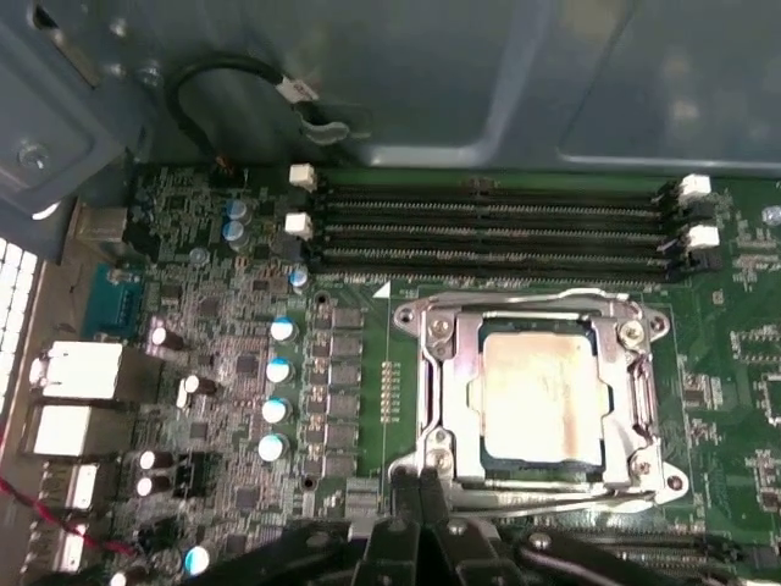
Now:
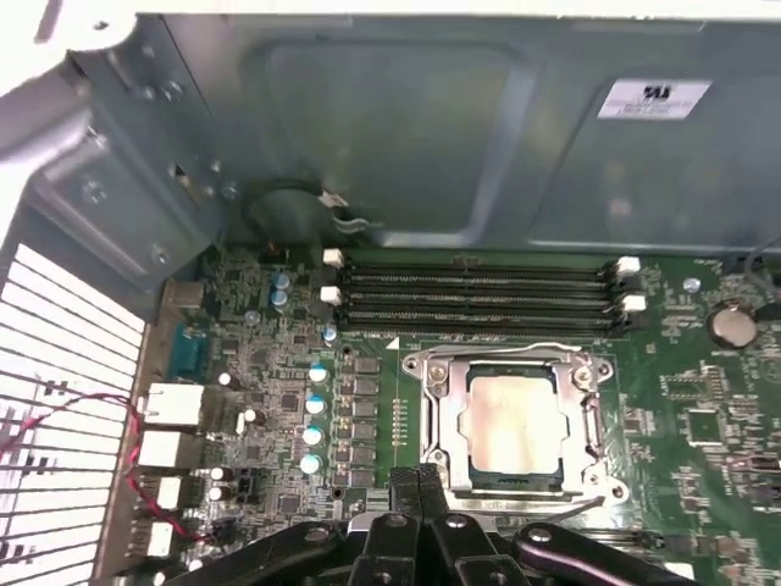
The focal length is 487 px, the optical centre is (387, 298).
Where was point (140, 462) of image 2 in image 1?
[36, 449]
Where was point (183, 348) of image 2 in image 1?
[107, 296]
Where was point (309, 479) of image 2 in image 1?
[271, 465]
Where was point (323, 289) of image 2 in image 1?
[289, 218]
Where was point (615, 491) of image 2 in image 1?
[671, 482]
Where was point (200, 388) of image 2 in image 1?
[119, 349]
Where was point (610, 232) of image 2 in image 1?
[671, 145]
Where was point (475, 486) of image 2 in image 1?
[488, 475]
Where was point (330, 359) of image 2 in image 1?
[299, 310]
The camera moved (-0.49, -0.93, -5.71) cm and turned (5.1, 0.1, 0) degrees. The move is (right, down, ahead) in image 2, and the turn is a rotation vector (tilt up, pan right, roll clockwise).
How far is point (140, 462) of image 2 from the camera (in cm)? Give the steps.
Match in image 1: (36, 449)
Lens distortion: small
Without the rotation = (36, 449) rotated by (-5.1, -0.1, 0) degrees = (23, 498)
Parallax in x = 23 - 140 = -117 px
Pixels from centre = 23 - 387 = -364 px
Depth = (focal length * move right - pixels from centre * move ahead) / parallax = (487 * (-0.49) - (-364) * (-5.71)) / (-117) = (-238.63 - 2078.44) / (-117) = -2317.07 / (-117) = 19.8 cm
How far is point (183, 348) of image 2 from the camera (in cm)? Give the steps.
Match in image 1: (107, 296)
Lens distortion: small
Without the rotation = (107, 296) rotated by (-5.1, -0.1, 0) degrees = (105, 339)
Parallax in x = 105 - 183 = -78 px
Pixels from centre = 105 - 387 = -282 px
Depth = (focal length * move right - pixels from centre * move ahead) / parallax = (487 * (-0.49) - (-282) * (-5.71)) / (-78) = (-238.63 - 1610.22) / (-78) = -1848.85 / (-78) = 23.7 cm
